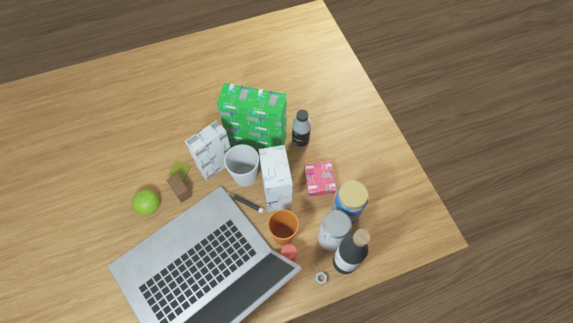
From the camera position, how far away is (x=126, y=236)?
0.941 m

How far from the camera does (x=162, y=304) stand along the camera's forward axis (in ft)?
2.817

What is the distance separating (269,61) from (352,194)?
22.08 inches

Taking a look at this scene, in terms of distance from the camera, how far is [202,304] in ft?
2.822

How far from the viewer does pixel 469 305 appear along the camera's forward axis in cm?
172.4

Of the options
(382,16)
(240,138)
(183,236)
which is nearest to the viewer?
(183,236)

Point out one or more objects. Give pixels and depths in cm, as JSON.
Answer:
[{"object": "block", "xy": [179, 188], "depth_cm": 94.6}, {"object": "cylinder", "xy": [289, 252], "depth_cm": 86.7}, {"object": "box", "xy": [253, 116], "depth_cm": 89.2}]

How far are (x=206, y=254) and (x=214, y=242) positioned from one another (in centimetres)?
3.3

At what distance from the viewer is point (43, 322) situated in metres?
0.852

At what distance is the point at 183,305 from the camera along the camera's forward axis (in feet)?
2.814

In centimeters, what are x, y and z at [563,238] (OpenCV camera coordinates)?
(138.0, 38.1, 186.6)

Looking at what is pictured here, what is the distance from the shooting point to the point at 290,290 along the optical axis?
0.885 meters

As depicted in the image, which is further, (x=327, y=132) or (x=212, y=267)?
(x=327, y=132)

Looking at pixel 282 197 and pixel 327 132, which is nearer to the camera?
pixel 282 197

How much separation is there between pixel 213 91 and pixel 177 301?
1.980 feet

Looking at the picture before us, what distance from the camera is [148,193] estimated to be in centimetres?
93.2

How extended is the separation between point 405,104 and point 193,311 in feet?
5.845

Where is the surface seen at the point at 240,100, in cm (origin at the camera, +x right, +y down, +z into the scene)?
(-10.9, -14.3, 87.8)
